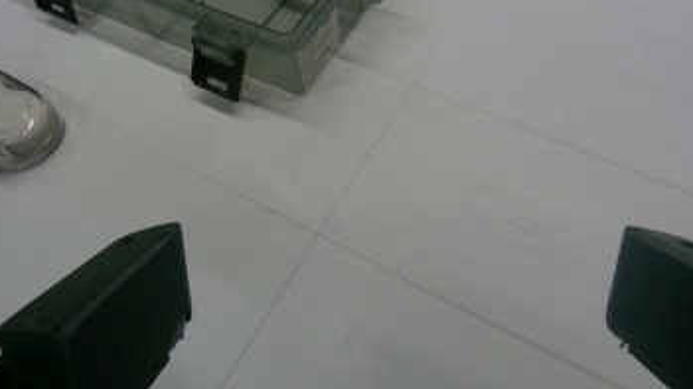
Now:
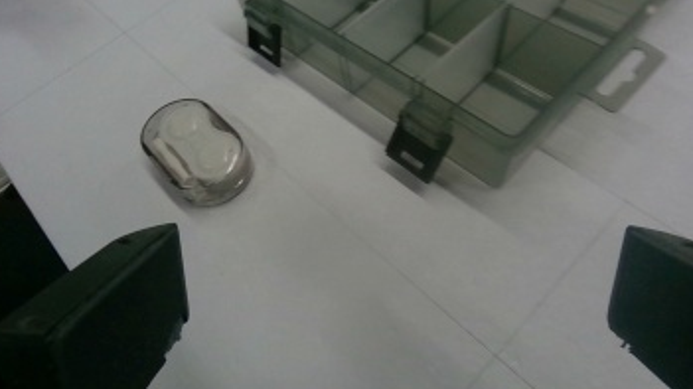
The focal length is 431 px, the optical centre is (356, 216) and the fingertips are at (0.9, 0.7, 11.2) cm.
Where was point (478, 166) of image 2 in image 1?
[280, 78]
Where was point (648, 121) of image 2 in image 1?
[423, 17]
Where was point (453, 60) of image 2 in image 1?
out of view
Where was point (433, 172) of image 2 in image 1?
[239, 90]
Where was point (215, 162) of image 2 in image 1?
[14, 121]
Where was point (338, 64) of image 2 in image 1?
[132, 8]
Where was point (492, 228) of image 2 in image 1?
[302, 130]
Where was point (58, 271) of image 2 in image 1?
out of view
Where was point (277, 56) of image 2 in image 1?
[70, 13]
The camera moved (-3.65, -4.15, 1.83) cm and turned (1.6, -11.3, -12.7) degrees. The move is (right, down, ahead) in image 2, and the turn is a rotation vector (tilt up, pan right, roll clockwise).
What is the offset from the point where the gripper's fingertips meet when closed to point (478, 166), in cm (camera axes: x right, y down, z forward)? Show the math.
Same point in image 1: (280, 78)
Lens distortion: small
Corrected for the turn = (280, 78) rotated by (-1.6, 11.3, 12.7) degrees = (396, 88)
Disparity in x = 396 - 478 = -82 px
Pixels from centre = 396 - 356 = 40 px
Depth = (focal length · move right - pixels from centre · move ahead) / disparity = (431 · (-3.65) - 40 · 1.83) / (-82) = (-1573.15 - 73.2) / (-82) = -1646.35 / (-82) = 20.1 cm
Right of the camera = (x - centre x) · depth / focal length = (478 - 356) · 20.1 / 431 = 5.7 cm
Down from the camera = (y - centre y) · depth / focal length = (166 - 216) · 20.1 / 431 = -2.3 cm
Offset = (right, down, depth) - fingertips = (5.7, -2.3, 20.1) - (0.9, 0.7, 11.2) = (4.8, -3.0, 8.9) cm
Between the fingers? no
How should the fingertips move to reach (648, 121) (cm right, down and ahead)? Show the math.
Same point in image 1: (423, 17)
Lens distortion: small
Corrected for the turn = (423, 17) rotated by (-1.6, 11.3, 12.7) degrees = (556, 50)
Disparity in x = 556 - 648 = -92 px
Pixels from centre = 556 - 356 = 200 px
Depth = (focal length · move right - pixels from centre · move ahead) / disparity = (431 · (-3.65) - 200 · 1.83) / (-92) = (-1573.15 - 366) / (-92) = -1939.15 / (-92) = 21.1 cm
Right of the camera ≈ 14.5 cm
Down from the camera ≈ -4.7 cm
Offset = (right, down, depth) - fingertips = (14.5, -4.7, 21.1) - (0.9, 0.7, 11.2) = (13.6, -5.4, 9.9) cm
Between the fingers? no
